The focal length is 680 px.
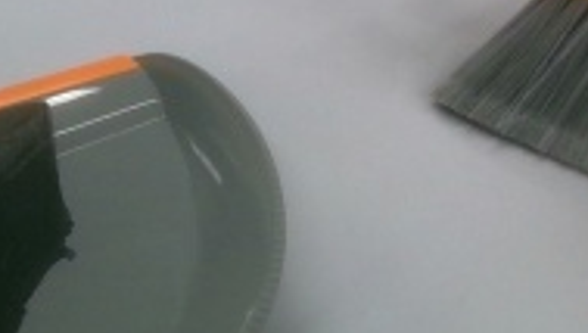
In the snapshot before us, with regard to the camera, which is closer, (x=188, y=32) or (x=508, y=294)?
(x=508, y=294)

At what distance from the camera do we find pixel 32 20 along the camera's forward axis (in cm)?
27.0

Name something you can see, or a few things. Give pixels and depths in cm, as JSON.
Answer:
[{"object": "pan", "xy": [147, 228], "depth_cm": 20.3}]

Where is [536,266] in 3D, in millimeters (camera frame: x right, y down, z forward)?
(76, 31, 216)

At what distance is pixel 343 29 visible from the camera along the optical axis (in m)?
0.298

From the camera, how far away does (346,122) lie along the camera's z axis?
253mm

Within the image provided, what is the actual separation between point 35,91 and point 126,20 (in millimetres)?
60

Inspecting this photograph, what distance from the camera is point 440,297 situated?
0.665 ft

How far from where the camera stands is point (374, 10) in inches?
12.34

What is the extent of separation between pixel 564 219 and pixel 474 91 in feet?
0.215

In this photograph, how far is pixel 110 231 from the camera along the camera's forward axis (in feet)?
0.655

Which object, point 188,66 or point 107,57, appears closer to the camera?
point 188,66

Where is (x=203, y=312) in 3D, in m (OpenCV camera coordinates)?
(-0.024, 0.038, 0.184)

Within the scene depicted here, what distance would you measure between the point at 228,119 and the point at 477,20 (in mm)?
160

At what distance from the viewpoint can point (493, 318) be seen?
20.0 cm

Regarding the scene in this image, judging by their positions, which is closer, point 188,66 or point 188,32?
point 188,66

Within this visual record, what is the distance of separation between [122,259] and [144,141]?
4.8cm

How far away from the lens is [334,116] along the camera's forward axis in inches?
9.98
